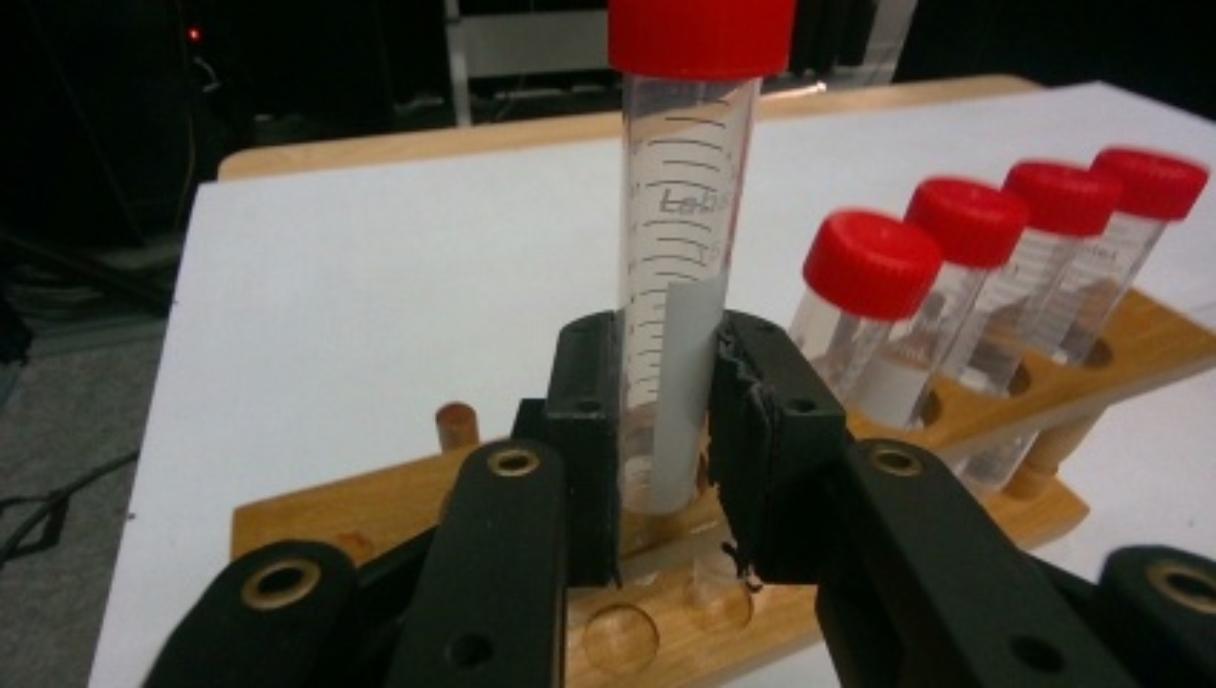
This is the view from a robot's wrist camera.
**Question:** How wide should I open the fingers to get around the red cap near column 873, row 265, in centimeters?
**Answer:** 1.9 cm

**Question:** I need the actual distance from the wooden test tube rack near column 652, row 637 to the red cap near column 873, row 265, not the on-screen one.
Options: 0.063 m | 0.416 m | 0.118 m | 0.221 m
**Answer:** 0.118 m

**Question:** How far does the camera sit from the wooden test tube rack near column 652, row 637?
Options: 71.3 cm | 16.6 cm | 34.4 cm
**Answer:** 16.6 cm

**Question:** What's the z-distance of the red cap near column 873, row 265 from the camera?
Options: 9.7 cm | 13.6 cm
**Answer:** 9.7 cm

